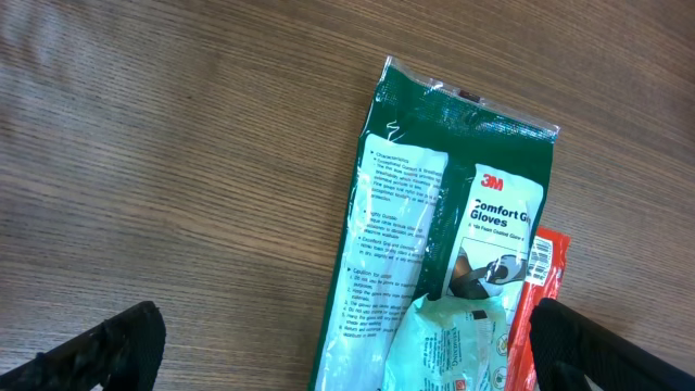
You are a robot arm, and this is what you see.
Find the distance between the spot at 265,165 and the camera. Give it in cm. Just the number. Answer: 19.7
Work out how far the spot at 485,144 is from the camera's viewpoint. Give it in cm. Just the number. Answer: 22.0
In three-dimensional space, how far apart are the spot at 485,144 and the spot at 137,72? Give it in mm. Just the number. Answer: 201
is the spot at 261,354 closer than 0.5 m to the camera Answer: yep
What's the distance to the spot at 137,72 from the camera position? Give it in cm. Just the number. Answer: 18.0
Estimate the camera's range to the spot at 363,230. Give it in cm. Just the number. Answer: 19.7
